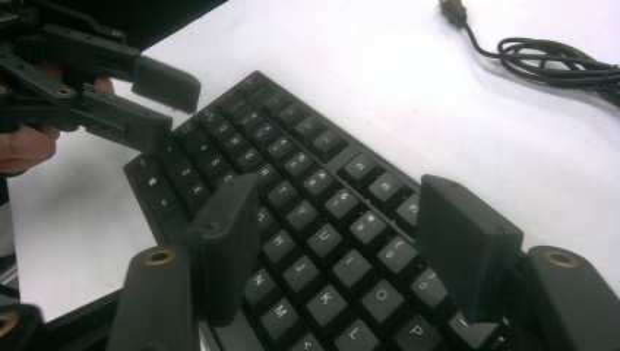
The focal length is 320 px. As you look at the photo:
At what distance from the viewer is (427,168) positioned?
0.189m

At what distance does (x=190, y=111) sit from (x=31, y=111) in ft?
0.279

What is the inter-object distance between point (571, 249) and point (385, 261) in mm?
87

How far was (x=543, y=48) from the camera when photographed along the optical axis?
209 millimetres

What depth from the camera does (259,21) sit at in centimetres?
35.0

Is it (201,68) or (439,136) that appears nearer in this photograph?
(439,136)

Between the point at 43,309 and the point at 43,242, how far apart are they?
0.056m

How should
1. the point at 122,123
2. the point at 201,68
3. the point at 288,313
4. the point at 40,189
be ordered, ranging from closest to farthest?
1. the point at 288,313
2. the point at 122,123
3. the point at 40,189
4. the point at 201,68

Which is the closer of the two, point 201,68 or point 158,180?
point 158,180

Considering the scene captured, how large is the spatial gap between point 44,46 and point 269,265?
18.1cm

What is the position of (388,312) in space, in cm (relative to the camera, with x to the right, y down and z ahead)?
(3.2, 5.5, 12.8)

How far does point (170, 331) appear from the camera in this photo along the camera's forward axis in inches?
1.87

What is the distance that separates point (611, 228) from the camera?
0.146 meters

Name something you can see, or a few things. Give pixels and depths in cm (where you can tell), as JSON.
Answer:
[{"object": "USB plug", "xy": [454, 12]}, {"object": "keys", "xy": [293, 146], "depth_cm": 19.4}]

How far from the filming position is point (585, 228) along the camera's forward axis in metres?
0.149

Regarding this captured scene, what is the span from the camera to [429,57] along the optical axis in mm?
246

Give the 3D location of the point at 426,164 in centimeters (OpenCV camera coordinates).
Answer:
(7.0, -0.6, 19.1)

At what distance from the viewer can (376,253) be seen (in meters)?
0.144
